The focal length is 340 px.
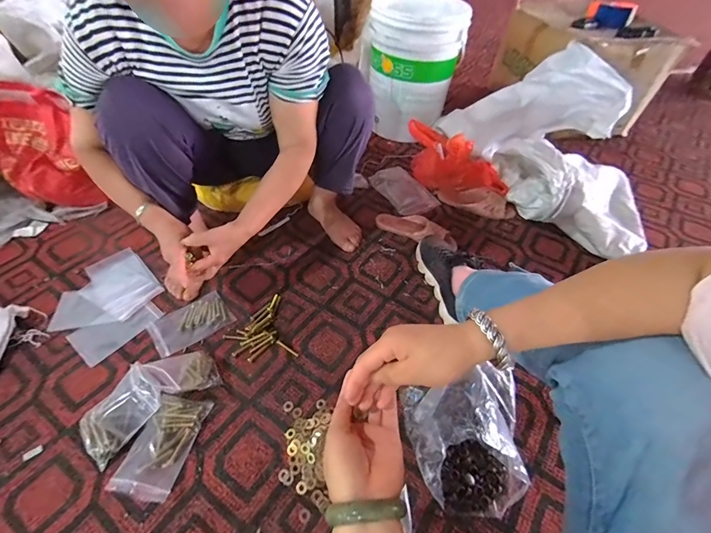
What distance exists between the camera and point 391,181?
3.165ft

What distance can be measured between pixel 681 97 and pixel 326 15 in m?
1.531

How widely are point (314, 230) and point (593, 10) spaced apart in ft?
3.994

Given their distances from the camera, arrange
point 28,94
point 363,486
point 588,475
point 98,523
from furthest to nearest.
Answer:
point 28,94, point 98,523, point 588,475, point 363,486

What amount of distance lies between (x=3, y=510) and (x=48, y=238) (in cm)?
59.7

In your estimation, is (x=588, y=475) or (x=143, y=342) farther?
(x=143, y=342)

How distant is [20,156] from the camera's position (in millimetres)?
813

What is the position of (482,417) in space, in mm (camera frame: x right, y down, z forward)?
(181, 214, 481)

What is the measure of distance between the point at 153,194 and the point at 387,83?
2.537ft

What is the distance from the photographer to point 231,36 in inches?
20.41

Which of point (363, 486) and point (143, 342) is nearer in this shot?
point (363, 486)

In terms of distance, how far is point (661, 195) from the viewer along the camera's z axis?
103.6cm

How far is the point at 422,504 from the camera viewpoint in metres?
0.503

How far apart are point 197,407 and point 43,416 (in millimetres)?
256

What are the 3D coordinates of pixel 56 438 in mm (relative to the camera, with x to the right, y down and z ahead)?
(-488, 281, 553)

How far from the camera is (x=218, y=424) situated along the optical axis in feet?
1.873

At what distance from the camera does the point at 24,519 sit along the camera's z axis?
48.6 cm

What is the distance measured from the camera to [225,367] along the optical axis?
63.4 cm

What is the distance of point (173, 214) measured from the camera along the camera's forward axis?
648 mm

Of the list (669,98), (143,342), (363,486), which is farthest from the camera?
(669,98)

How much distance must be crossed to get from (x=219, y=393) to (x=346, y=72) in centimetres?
62.1

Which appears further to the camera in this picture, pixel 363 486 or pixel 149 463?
pixel 149 463

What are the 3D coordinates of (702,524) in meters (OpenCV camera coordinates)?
(0.286, 0.212, 0.279)
